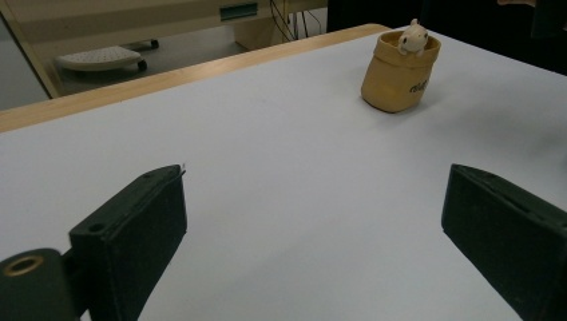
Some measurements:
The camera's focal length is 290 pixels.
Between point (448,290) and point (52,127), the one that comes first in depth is point (448,290).
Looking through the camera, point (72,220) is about 231 millimeters away.
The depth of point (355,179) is 273 millimeters.
